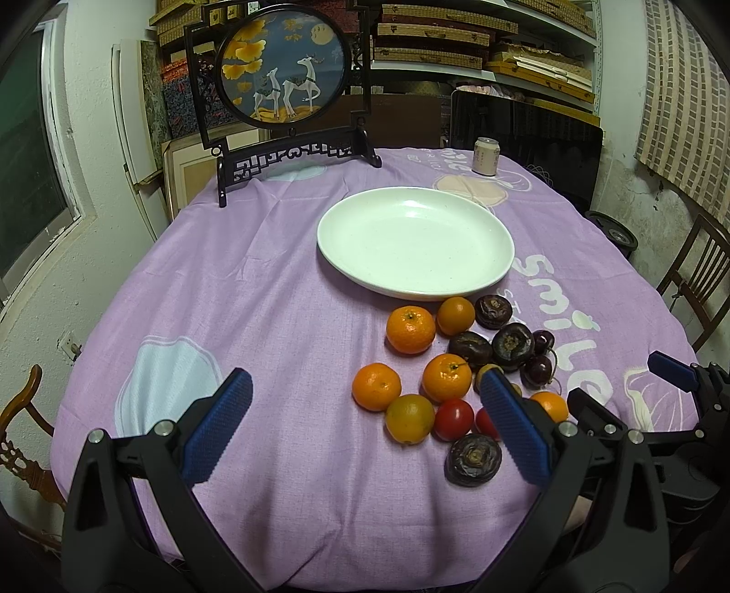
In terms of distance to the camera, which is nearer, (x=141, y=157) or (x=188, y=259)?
(x=188, y=259)

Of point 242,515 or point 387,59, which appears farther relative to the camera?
point 387,59

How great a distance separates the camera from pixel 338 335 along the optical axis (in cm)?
26.6

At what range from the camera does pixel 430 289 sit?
30.4 cm

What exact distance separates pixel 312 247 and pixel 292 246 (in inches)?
1.19

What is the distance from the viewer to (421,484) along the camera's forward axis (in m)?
0.160

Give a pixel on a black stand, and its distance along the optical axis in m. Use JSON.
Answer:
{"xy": [283, 78], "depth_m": 0.456}

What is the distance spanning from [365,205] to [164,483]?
0.424 m

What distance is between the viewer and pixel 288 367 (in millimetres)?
237

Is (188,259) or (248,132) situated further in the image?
(248,132)

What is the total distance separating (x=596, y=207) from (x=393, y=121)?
1.314 m

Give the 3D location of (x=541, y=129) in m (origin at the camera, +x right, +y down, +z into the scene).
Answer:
(0.893, -0.807, 1.038)

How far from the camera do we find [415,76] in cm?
107.2

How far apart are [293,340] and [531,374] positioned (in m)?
0.223

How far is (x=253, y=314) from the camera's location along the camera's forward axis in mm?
280

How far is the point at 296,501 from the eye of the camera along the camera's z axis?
14.7cm

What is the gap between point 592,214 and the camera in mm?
1126

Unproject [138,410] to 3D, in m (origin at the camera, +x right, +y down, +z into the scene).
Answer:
(-0.211, 0.112, 0.178)

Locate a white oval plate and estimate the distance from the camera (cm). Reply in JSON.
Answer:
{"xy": [365, 256], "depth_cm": 35.0}
